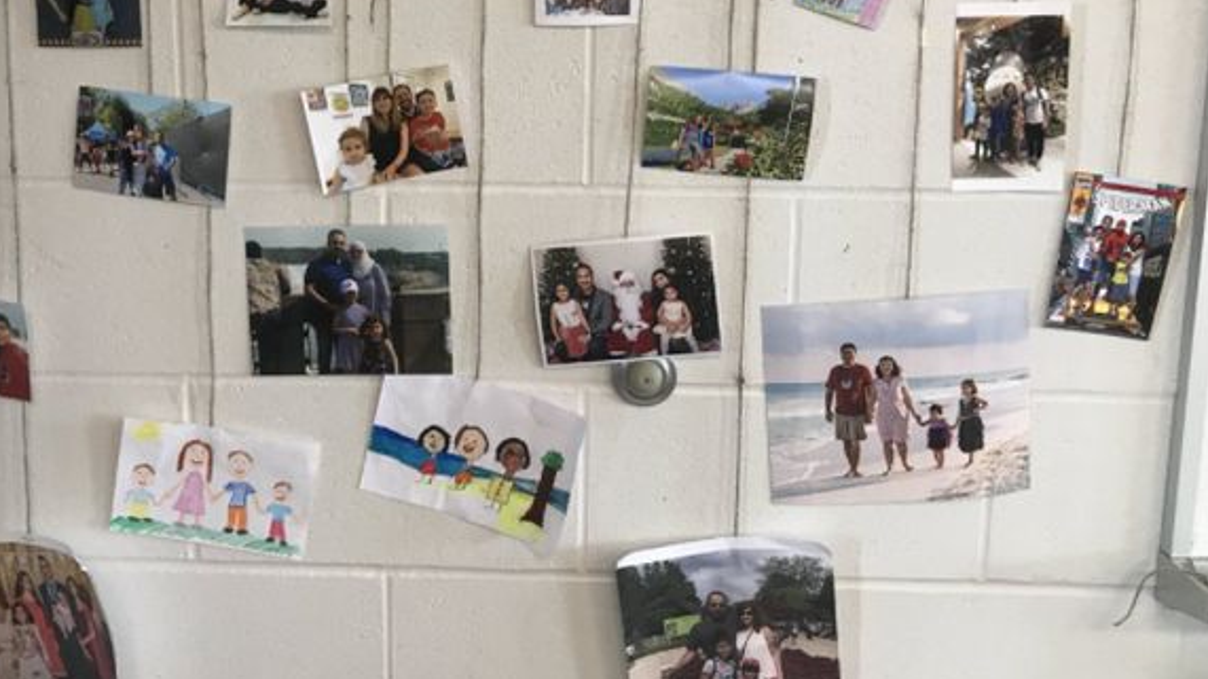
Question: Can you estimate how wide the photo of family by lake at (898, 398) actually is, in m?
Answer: 0.25 metres.

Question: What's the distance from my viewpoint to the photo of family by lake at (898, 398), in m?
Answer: 1.51 metres.

